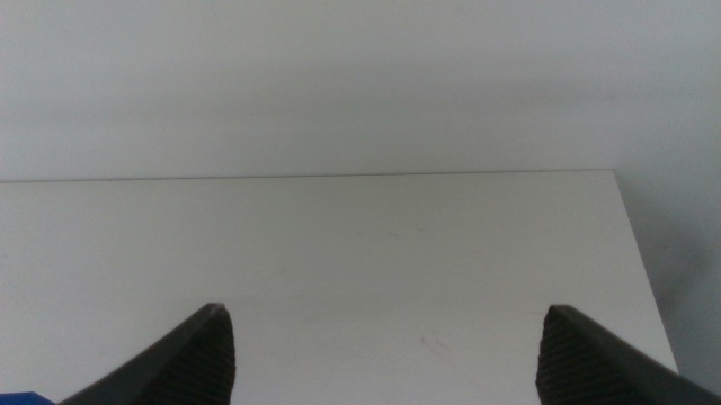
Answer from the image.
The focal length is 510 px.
### From where the camera is, is point (416, 369) the more distant one compared to point (149, 262)?
Options: Yes | No
No

### Tell me the distance from the viewpoint to point (240, 249).
Options: 46 inches | 24 inches
24 inches

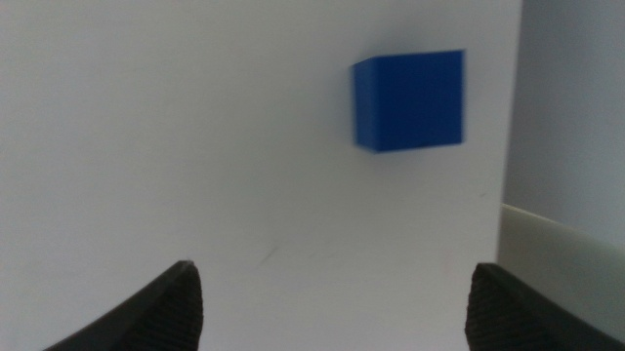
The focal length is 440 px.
### Tell me the distance from the viewpoint to point (420, 214).
Options: 3 inches | 12 inches | 6 inches
12 inches

